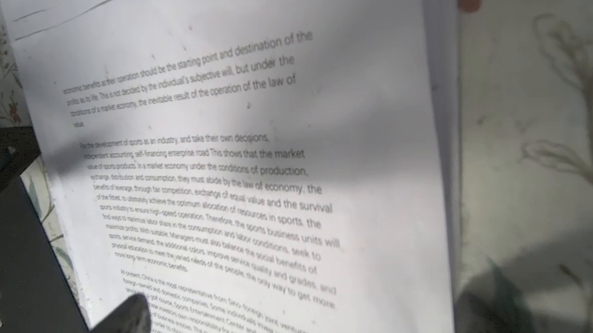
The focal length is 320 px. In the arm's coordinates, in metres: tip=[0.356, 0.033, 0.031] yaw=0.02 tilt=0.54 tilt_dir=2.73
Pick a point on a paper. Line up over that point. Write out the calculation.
Paper: at (229, 88)
Going straight down, the gripper lands at: (330, 268)
Offset right in the image ≈ -0.040 m
Offset up in the image ≈ 0.058 m
Image right, in the arm's axes = (cos(yaw), sin(yaw)) = (cos(0.02), sin(0.02)) = (1.000, 0.020)
Image up, in the arm's axes = (-sin(yaw), cos(yaw)) = (-0.020, 1.000)
Move = offset right × image right + offset up × image up = -0.040 × (1.000, 0.020) + 0.058 × (-0.020, 1.000) = (-0.041, 0.057) m
Goal = tip + move = (0.356, 0.033) + (-0.041, 0.057) = (0.315, 0.090) m
Distance to move = √((-0.041)² + 0.057²) = 0.070 m
Lined up before moving (within 0.02 m)? 0.070 ≥ 0.02, so no
